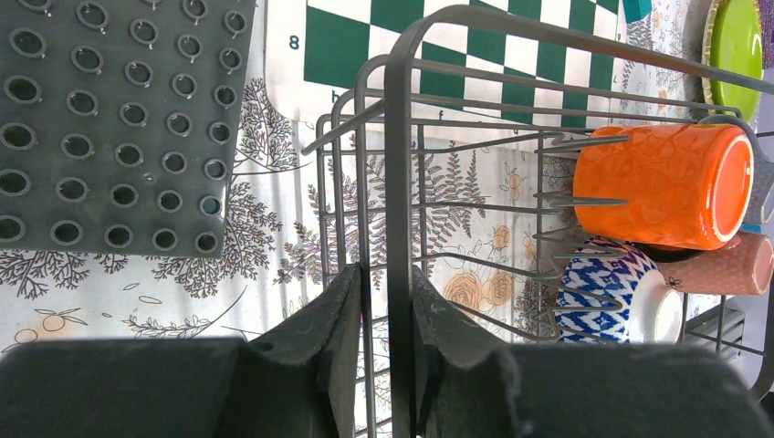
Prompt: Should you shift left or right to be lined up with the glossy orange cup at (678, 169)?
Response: Right.

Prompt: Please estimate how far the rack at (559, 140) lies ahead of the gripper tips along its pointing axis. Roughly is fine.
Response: 16 cm.

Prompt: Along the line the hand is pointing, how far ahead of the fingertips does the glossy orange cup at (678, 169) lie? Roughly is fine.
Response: 10 cm.

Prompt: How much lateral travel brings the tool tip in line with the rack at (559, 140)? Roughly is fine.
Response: 13 cm right.

